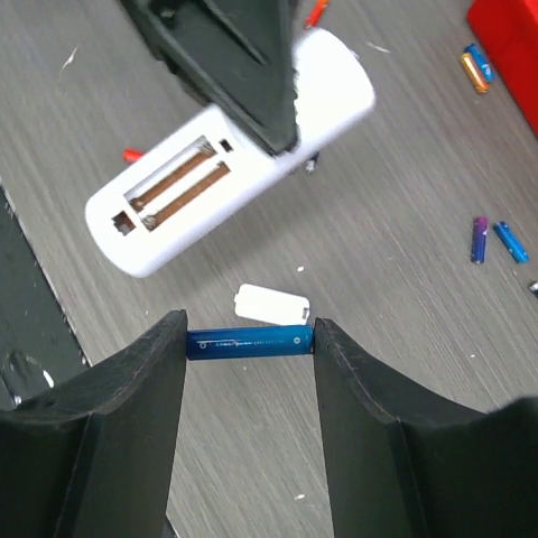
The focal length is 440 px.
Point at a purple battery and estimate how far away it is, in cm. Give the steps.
Location: (479, 223)
Endpoints: (477, 263), (481, 217)
Apparent span = √((481 − 477)² + (263 − 217)²) = 46 px
Real span ≈ 4.4 cm
Depth = focal length × real span ÷ apparent span = 440 × 4.4 ÷ 46 = 42.1 cm
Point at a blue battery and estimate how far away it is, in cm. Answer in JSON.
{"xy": [242, 342], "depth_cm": 14.4}
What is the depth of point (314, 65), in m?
0.187
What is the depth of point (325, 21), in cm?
42.7
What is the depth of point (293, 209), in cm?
39.0
